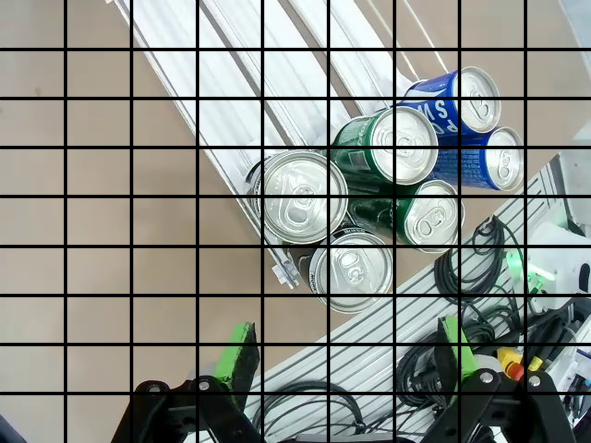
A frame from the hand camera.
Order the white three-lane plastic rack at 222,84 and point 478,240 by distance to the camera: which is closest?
the white three-lane plastic rack at 222,84
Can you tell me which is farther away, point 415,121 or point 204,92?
point 204,92
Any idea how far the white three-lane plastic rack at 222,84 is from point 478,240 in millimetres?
512 mm
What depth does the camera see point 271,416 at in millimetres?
531 mm
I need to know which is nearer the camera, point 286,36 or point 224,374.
point 224,374
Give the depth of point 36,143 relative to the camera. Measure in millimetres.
272 mm
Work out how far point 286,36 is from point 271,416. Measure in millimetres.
581 mm
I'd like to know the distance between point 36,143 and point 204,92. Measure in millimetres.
193 mm
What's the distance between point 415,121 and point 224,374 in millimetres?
185 mm
